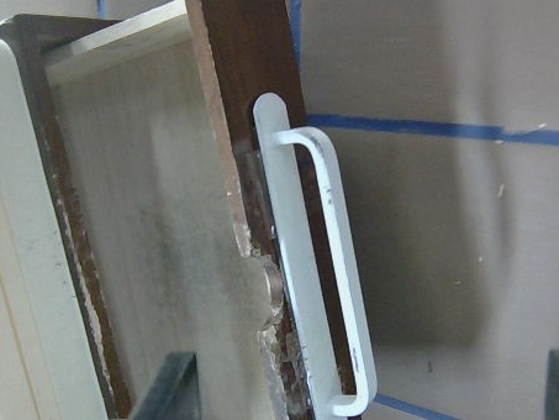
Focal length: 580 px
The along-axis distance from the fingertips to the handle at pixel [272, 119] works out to 0.164 meters.
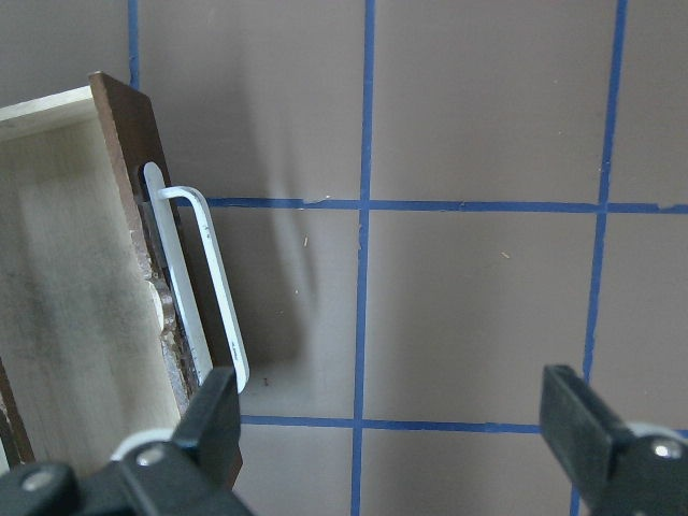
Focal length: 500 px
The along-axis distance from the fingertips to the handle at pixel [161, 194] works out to 0.210 meters.
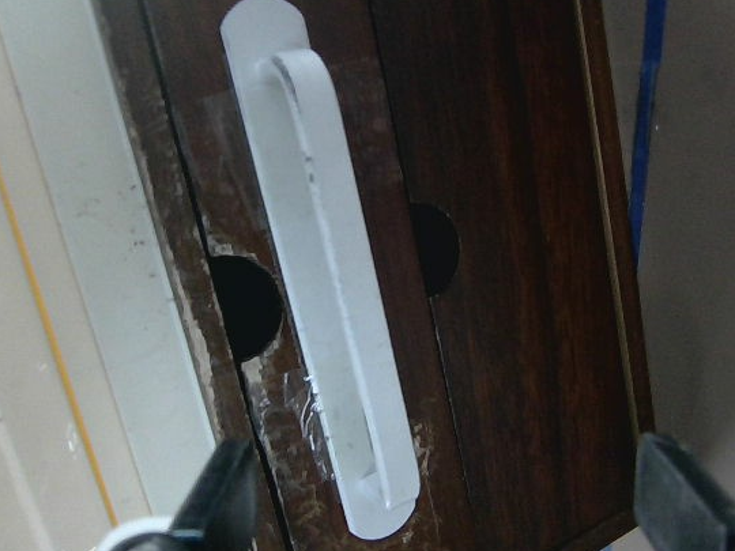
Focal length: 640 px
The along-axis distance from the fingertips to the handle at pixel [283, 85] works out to 0.052 meters.
